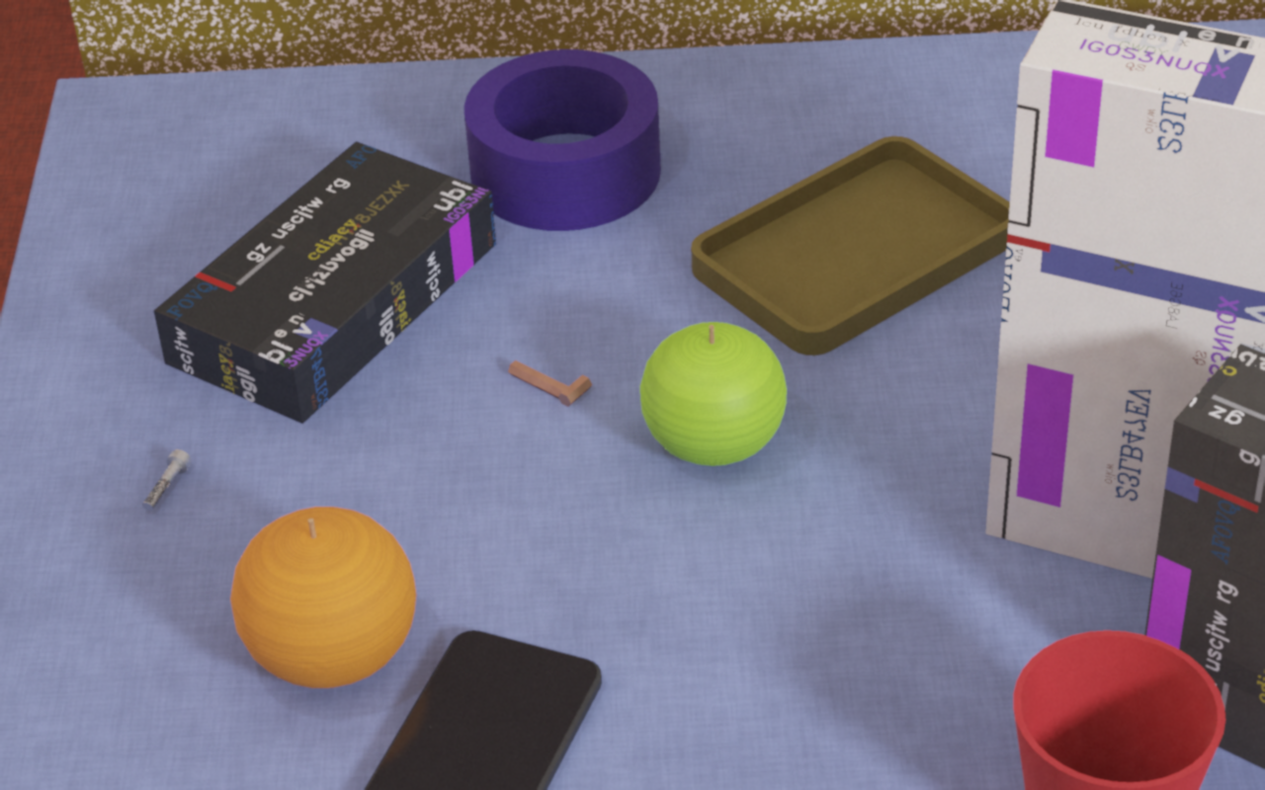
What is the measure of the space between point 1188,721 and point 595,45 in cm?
76.9

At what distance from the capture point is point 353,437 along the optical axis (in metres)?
1.310

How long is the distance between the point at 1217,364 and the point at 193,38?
32.07 inches

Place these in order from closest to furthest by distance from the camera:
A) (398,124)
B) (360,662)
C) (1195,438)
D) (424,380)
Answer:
1. (1195,438)
2. (360,662)
3. (424,380)
4. (398,124)

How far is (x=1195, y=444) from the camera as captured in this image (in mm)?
1039

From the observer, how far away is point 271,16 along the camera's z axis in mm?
1672

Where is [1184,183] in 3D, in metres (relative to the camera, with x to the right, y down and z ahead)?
(0.229, -0.088, 1.063)

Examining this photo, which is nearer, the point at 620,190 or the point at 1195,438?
the point at 1195,438

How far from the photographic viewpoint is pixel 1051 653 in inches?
42.14

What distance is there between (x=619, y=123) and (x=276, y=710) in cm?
41.8

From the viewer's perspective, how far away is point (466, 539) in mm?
1251

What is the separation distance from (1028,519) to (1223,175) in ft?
0.763

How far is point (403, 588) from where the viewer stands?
1155 millimetres

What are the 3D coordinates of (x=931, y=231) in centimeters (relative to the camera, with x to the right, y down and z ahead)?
(16.5, -9.0, 141.4)

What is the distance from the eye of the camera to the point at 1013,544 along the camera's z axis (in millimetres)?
1234

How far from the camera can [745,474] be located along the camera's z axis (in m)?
1.278

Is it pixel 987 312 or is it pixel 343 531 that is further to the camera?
pixel 987 312
